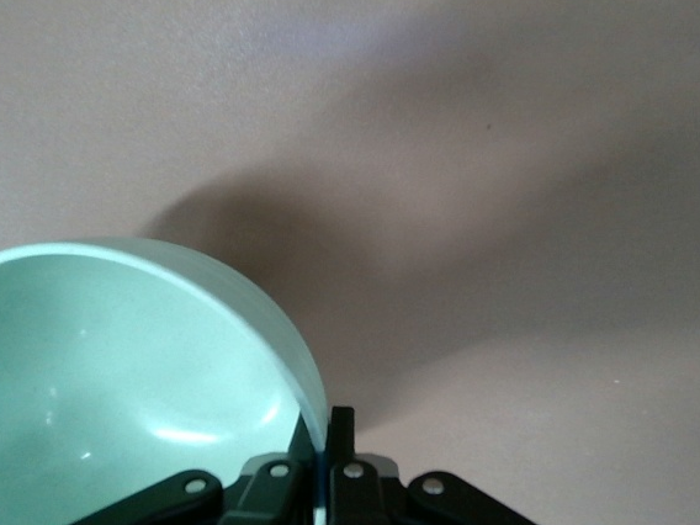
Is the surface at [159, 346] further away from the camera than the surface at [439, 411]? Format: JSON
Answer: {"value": false}
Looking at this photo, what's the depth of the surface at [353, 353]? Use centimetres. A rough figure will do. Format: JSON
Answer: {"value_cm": 22}
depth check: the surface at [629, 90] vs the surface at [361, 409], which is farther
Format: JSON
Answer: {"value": "surface at [361, 409]"}
